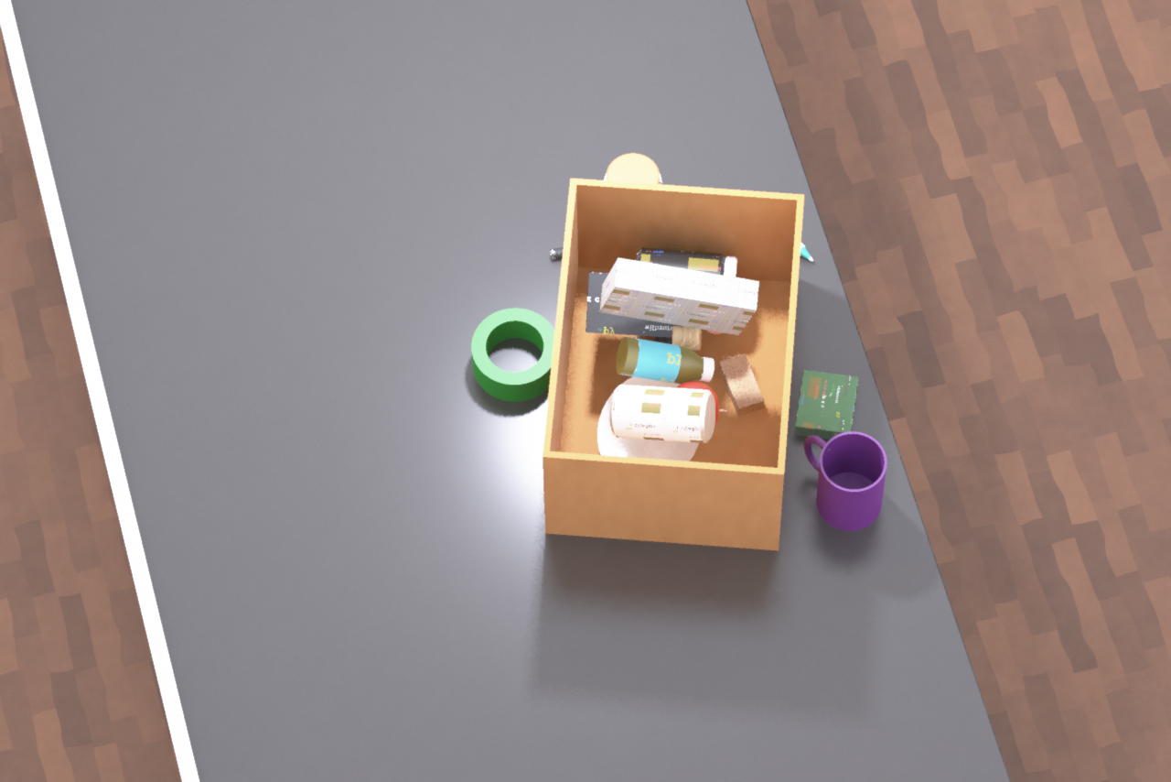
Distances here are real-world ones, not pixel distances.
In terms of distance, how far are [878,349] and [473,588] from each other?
1.13 m

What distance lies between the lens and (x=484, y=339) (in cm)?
548.7

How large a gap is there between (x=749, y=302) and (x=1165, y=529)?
1.12 m

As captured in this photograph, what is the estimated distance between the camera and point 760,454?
17.901 ft

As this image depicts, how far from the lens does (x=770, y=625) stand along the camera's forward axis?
5348mm

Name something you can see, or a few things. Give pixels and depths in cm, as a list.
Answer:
- cylinder (687, 337): 536.0 cm
- box (741, 385): 547.8 cm

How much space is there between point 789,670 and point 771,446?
1.036 ft

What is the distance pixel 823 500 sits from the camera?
5372mm

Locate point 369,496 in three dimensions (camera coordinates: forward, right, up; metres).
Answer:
(5.437, -0.279, -0.136)

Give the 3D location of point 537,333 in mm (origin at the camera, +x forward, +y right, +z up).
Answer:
(5502, -63, 75)

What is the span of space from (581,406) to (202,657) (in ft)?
1.96

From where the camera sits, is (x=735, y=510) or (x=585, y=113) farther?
(x=585, y=113)

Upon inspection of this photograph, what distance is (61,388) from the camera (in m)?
6.27

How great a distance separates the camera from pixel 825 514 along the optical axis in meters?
5.40

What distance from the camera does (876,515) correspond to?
5.41 metres

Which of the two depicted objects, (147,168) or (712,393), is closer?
(712,393)

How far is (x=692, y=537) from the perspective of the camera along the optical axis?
17.658ft
